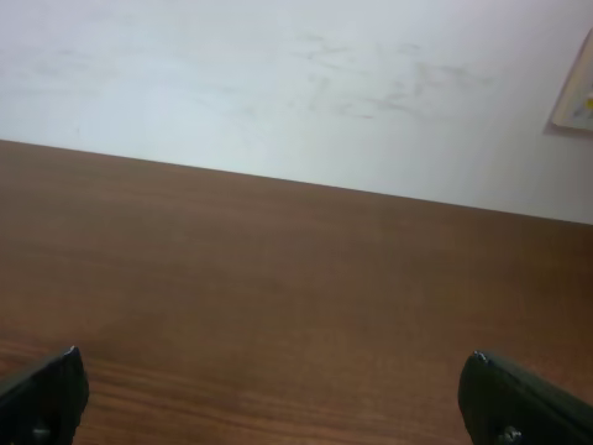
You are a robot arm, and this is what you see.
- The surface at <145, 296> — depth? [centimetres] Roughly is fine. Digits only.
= 36
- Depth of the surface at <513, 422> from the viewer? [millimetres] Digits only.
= 78
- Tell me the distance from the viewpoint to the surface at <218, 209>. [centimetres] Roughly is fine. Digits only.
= 52
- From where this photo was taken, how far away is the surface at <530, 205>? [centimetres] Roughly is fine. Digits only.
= 64
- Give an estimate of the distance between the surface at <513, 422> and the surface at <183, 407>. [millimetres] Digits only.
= 242
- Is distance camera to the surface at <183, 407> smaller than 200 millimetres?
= No.
